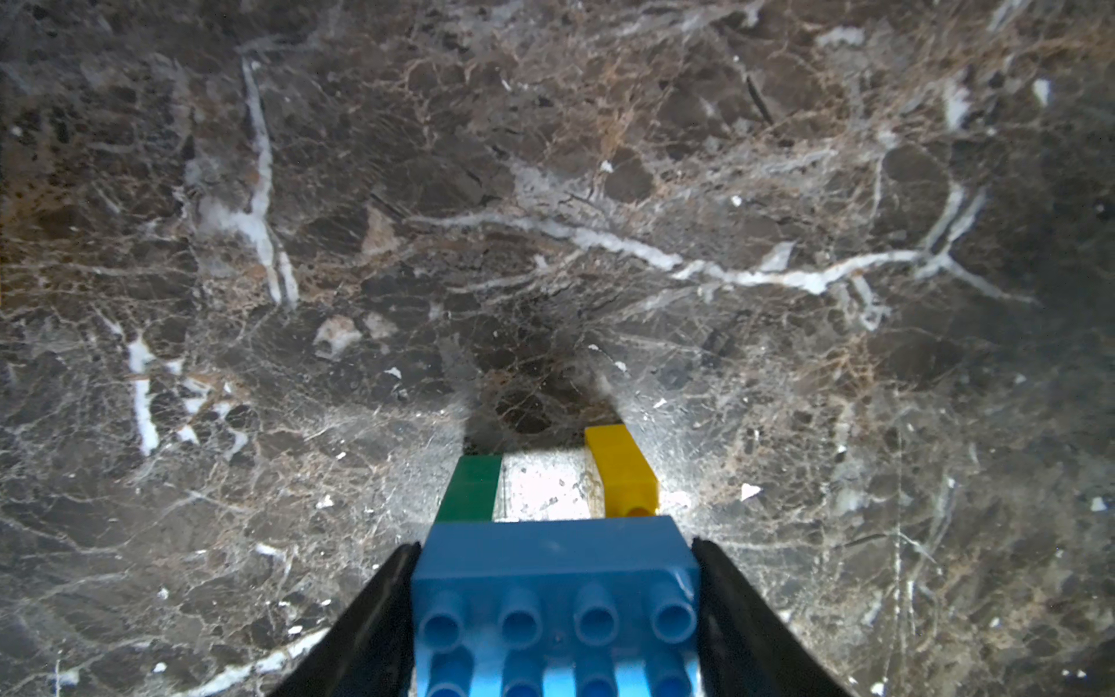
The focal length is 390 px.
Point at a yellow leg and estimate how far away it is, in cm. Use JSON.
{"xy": [622, 471], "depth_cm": 11.8}
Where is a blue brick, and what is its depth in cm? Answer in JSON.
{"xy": [556, 578], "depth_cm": 8.0}
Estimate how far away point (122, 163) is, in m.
0.124
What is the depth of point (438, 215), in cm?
13.1
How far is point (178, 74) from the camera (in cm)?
12.1
